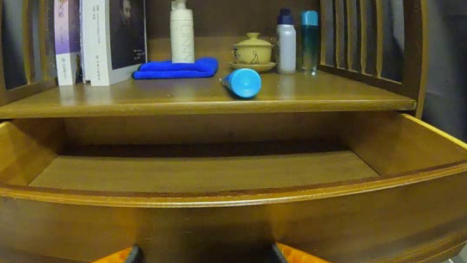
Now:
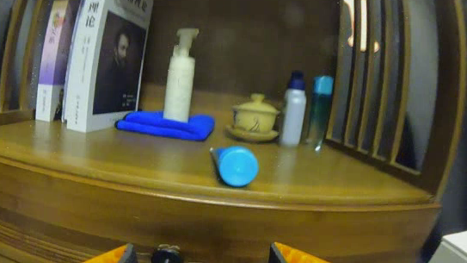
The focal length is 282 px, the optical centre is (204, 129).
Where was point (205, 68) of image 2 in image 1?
[203, 17]
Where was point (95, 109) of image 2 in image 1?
[114, 65]
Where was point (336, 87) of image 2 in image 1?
[322, 19]
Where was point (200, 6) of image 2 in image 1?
out of view
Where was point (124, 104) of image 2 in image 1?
[136, 58]
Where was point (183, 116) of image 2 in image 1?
[190, 59]
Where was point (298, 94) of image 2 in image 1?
[288, 27]
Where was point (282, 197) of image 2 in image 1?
[286, 103]
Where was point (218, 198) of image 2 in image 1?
[231, 107]
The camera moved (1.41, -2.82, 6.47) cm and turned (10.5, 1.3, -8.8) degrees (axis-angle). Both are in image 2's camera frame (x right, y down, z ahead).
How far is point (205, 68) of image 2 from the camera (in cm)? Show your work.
In image 1: (203, 17)
Lens distortion: too large to triangulate
Estimated depth ≈ 56.2 cm
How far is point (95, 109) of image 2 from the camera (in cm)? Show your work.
In image 1: (114, 65)
Lens distortion: too large to triangulate
Estimated depth ≈ 38.0 cm
